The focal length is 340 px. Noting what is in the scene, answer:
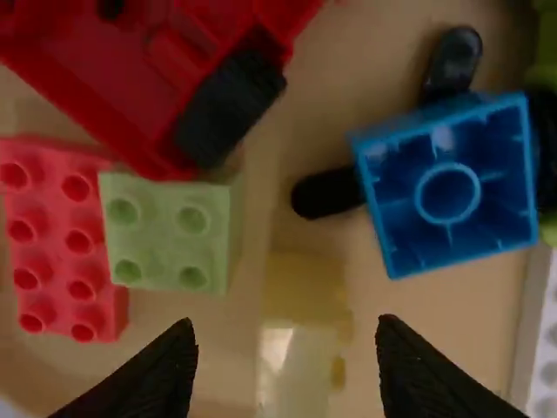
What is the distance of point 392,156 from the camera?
0.08 m

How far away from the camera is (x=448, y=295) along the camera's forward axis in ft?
0.37

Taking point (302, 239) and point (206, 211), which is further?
point (302, 239)

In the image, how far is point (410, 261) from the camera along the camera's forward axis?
7.9 centimetres

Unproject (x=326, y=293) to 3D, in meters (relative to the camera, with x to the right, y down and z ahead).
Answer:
(0.011, 0.022, 0.092)

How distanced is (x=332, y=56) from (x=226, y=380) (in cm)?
12.3

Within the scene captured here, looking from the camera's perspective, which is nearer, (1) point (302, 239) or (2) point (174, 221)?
(2) point (174, 221)

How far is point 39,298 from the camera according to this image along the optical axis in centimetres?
10.9

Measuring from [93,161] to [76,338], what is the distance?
62 mm

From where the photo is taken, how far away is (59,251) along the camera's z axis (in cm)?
10.3

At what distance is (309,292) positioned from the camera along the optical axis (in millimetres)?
92

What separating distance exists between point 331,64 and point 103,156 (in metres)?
0.07

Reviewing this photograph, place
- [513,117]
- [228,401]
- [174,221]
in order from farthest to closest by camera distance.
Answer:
[228,401]
[174,221]
[513,117]

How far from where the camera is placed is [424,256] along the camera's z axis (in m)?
0.08

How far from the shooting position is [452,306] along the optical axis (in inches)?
4.54

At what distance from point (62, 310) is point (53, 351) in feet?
0.13

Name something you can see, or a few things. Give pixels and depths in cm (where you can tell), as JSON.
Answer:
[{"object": "white studded plate", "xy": [544, 348]}, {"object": "red studded brick", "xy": [65, 236], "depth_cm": 9.8}, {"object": "pale yellow block", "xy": [305, 293], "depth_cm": 9.1}, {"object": "blue block", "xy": [509, 187], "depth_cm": 7.2}, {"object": "pale green brick", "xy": [166, 231], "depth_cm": 8.7}]

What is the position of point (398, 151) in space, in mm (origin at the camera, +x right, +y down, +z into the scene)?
(25, -14, 77)
